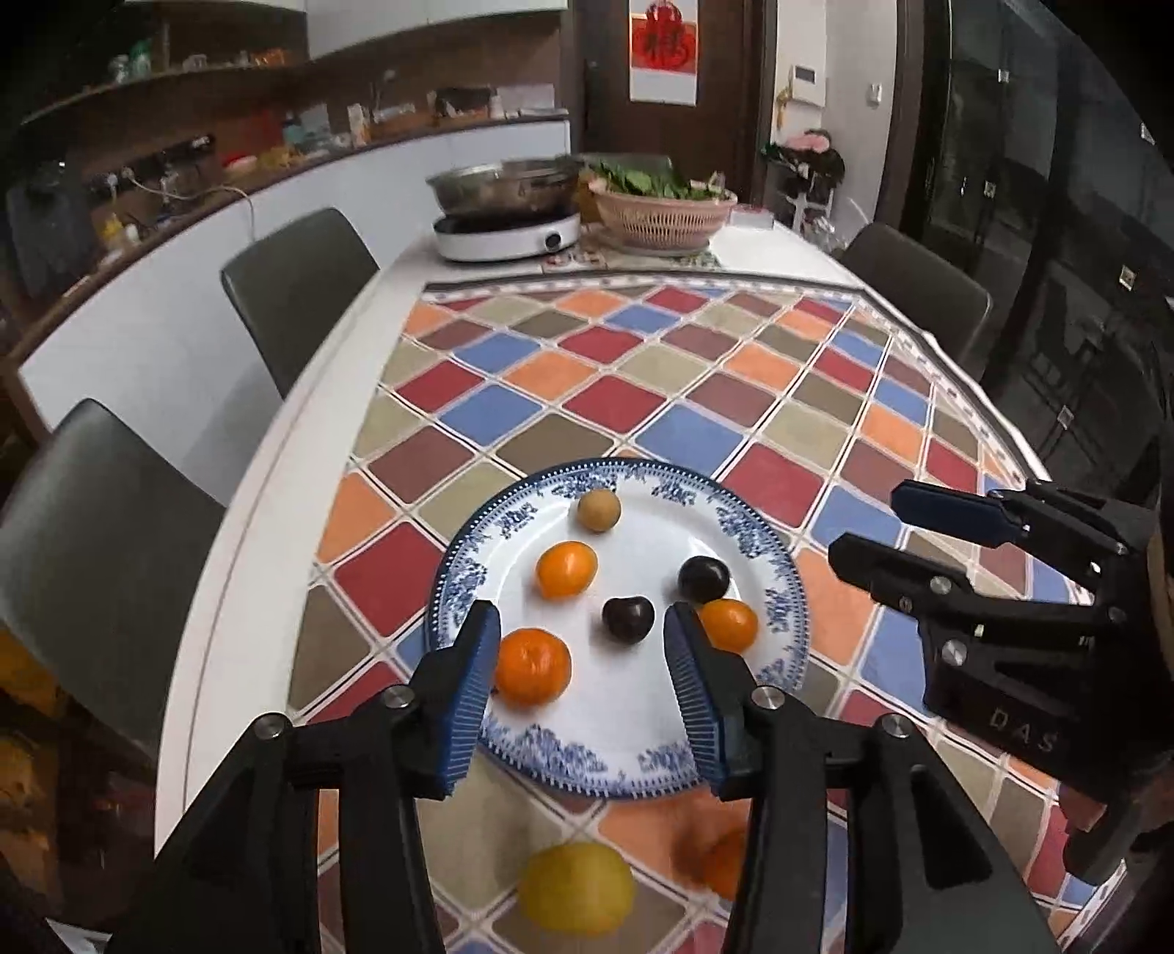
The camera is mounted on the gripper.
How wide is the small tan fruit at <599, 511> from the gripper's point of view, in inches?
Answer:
Best guess: 1.1 inches.
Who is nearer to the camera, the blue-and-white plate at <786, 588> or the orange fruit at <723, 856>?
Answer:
The orange fruit is closer to the camera.
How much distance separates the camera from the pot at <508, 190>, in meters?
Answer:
It's about 0.543 meters away.
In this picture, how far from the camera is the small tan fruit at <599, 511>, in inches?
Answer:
The small tan fruit at <599, 511> sits about 10.9 inches away.
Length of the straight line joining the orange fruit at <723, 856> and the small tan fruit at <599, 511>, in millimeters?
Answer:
Roughly 206 millimeters.
